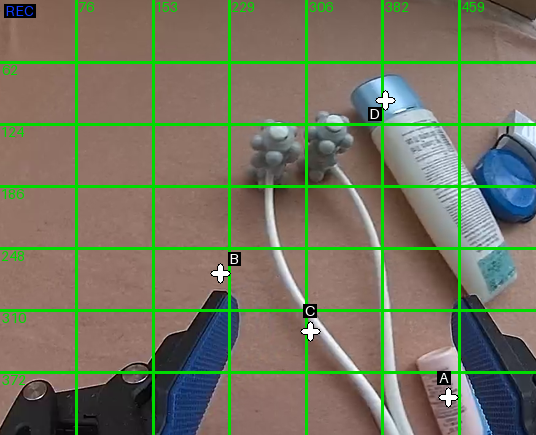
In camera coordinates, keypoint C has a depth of 17.7 centimetres.
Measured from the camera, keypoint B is 18.5 centimetres away.
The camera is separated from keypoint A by 14.9 centimetres.
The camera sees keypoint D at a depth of 20.1 centimetres.
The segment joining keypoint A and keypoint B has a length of 12.5 centimetres.
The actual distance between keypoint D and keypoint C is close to 13.3 centimetres.
